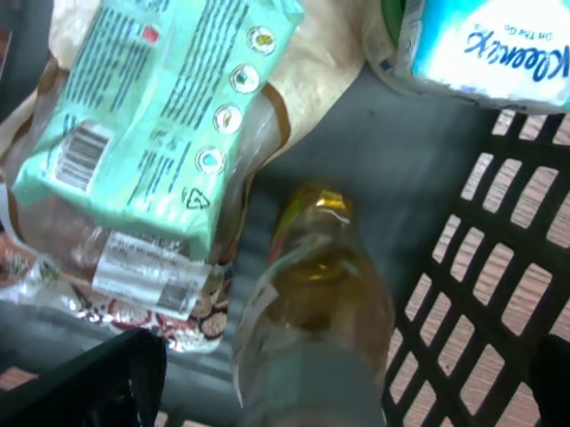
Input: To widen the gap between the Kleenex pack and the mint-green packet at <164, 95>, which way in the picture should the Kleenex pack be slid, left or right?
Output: Right.
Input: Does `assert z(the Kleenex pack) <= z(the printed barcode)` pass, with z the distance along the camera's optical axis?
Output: Yes.
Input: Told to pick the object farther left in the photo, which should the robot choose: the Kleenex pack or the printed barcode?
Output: The printed barcode.
